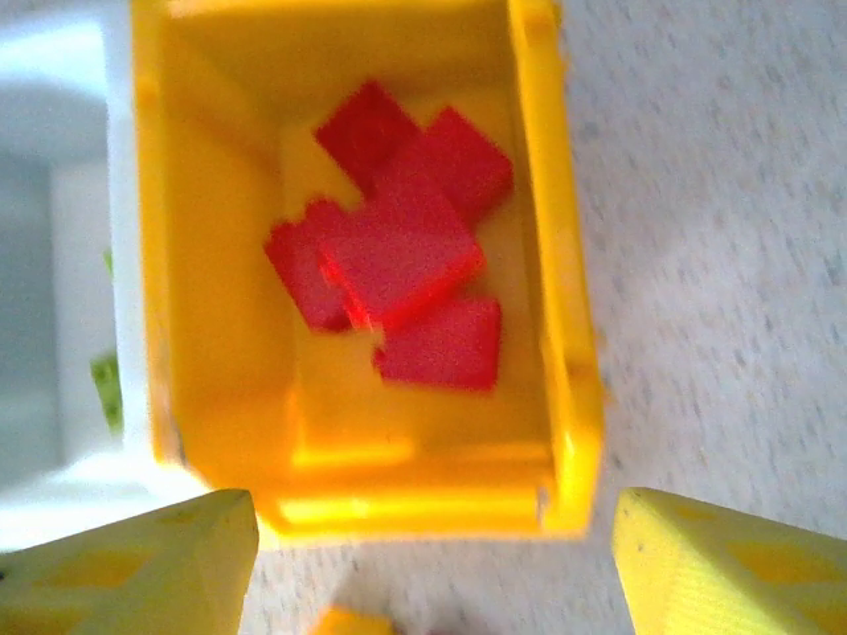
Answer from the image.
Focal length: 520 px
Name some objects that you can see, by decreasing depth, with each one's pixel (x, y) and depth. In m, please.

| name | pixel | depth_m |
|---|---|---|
| white plastic bin | [70, 241] | 0.241 |
| green toy brick | [105, 375] | 0.214 |
| red toy brick | [363, 135] | 0.192 |
| red toy brick | [291, 249] | 0.185 |
| yellow plastic bin | [230, 95] | 0.179 |
| red toy brick | [475, 176] | 0.175 |
| red toy brick | [457, 344] | 0.174 |
| red toy brick | [408, 249] | 0.146 |

